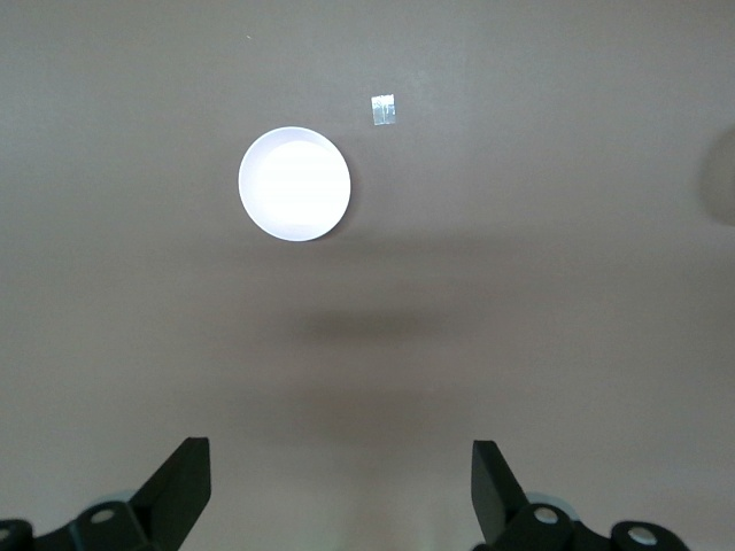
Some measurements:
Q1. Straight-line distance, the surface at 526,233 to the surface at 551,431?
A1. 260 millimetres

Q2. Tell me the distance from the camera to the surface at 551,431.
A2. 572 millimetres

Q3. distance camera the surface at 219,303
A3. 546 millimetres

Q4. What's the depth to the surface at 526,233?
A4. 517 millimetres

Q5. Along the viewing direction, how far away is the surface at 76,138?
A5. 497 millimetres

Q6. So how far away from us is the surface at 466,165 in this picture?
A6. 497 millimetres

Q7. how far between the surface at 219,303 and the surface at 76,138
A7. 244 millimetres

